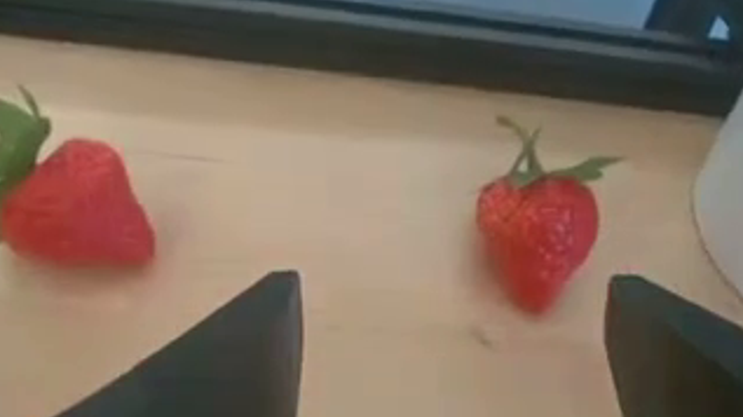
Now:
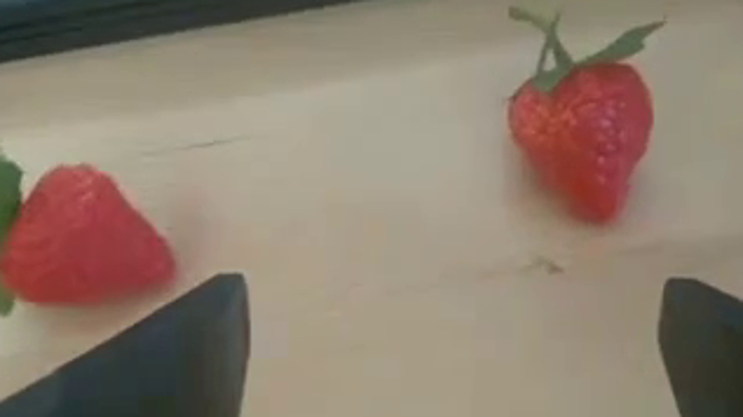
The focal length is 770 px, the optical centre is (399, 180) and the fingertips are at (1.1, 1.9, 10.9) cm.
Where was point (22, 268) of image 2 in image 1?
[26, 216]
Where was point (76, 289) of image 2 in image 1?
[65, 250]
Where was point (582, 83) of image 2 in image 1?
[548, 189]
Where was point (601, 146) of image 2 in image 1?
[551, 245]
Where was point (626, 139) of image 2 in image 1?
[573, 245]
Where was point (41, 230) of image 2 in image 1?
[52, 188]
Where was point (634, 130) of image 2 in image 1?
[580, 240]
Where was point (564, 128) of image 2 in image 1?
[525, 222]
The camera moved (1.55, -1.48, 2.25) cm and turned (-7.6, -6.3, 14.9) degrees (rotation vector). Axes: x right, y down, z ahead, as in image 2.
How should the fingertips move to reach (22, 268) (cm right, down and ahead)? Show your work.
In image 1: (26, 216)
Lens distortion: small
Without the rotation = (26, 216) rotated by (7.6, 6.3, -14.9) degrees = (134, 195)
Parallax in x = 134 - 22 = 112 px
Pixels from centre = 134 - 399 = -265 px
Depth = (focal length × move right - pixels from centre × move ahead) / parallax = (770 × 1.55 - (-265) × 2.25) / 112 = (1193.5 - (-596.25)) / 112 = 1789.75 / 112 = 16.0 cm
Right of the camera = (x - centre x) × depth / focal length = (22 - 399) × 16.0 / 770 = -7.8 cm
Down from the camera = (y - centre y) × depth / focal length = (268 - 180) × 16.0 / 770 = 1.8 cm
From the fingertips = (right, down, depth) - fingertips = (-7.8, 1.8, 16.0) - (1.1, 1.9, 10.9) = (-8.9, -0.1, 5.1) cm
Between the fingers? no
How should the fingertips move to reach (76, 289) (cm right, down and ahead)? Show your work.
In image 1: (65, 250)
Lens distortion: small
Without the rotation = (65, 250) rotated by (7.6, 6.3, -14.9) degrees = (178, 217)
Parallax in x = 178 - 76 = 102 px
Pixels from centre = 178 - 399 = -221 px
Depth = (focal length × move right - pixels from centre × move ahead) / parallax = (770 × 1.55 - (-221) × 2.25) / 102 = (1193.5 - (-497.25)) / 102 = 1690.75 / 102 = 16.6 cm
Right of the camera = (x - centre x) × depth / focal length = (76 - 399) × 16.6 / 770 = -7.0 cm
Down from the camera = (y - centre y) × depth / focal length = (289 - 180) × 16.6 / 770 = 2.3 cm
From the fingertips = (right, down, depth) - fingertips = (-7.0, 2.3, 16.6) - (1.1, 1.9, 10.9) = (-8.1, 0.4, 5.7) cm
Between the fingers? no
